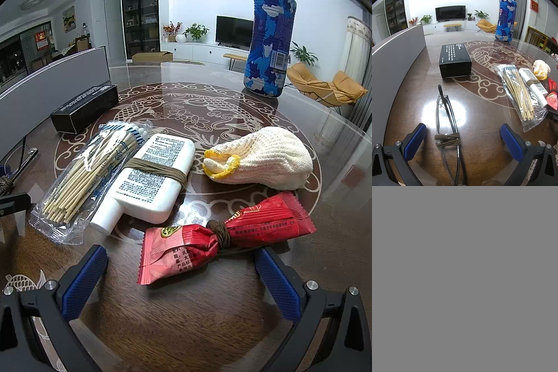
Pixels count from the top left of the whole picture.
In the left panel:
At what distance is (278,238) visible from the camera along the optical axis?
0.328ft

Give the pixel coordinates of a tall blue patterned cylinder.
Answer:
[270,48]

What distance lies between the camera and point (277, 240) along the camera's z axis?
10.1cm

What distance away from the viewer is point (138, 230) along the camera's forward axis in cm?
12.2

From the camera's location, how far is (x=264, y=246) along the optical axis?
0.340 feet

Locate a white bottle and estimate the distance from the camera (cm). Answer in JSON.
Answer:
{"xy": [148, 180], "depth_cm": 12.8}

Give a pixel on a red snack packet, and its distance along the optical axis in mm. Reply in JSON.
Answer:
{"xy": [262, 223], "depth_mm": 102}

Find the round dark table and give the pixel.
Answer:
(349, 200)

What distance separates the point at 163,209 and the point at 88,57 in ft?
1.26

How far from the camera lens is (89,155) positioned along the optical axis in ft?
0.48

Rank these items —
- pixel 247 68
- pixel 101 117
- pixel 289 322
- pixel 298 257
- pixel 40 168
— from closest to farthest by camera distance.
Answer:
pixel 289 322 < pixel 298 257 < pixel 40 168 < pixel 101 117 < pixel 247 68

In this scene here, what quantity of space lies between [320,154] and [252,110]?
12.6 cm

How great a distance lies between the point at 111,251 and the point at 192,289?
0.203ft

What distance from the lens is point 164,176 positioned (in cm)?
13.1

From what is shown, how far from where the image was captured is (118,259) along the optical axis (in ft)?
0.35

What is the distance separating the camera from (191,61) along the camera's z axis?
2294 millimetres

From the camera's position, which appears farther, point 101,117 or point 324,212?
point 101,117

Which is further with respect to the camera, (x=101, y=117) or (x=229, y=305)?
(x=101, y=117)

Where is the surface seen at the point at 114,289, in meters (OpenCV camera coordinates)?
(-0.047, 0.067, 0.094)

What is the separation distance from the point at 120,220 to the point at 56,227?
61mm

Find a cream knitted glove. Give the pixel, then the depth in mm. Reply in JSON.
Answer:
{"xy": [260, 157], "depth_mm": 126}

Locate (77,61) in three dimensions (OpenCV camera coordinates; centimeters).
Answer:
(-21.9, -26.3, 24.4)
